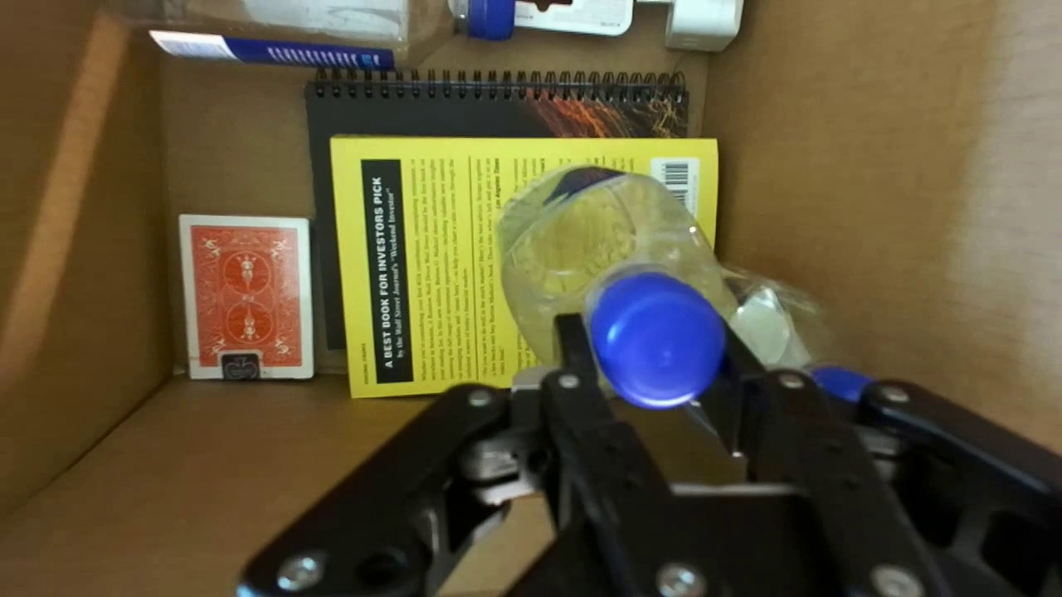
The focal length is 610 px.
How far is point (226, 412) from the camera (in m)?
0.30
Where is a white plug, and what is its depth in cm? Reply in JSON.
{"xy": [703, 24], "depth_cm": 31.3}
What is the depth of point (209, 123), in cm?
32.7
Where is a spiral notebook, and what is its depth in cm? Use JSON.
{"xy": [465, 112], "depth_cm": 34.1}
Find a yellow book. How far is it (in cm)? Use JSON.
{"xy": [440, 332], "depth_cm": 33.3}
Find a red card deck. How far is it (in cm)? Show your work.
Pixel: (246, 297)
Endpoints: (243, 216), (250, 379)
Size in pixels = sqrt((250 - 243)**2 + (379 - 216)**2) = 163 px
Real size ~ 9.1 cm
Distance from the camera = focal length * real size / size in pixels = 610 * 9.1 / 163 = 34.1 cm
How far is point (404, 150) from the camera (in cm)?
31.2
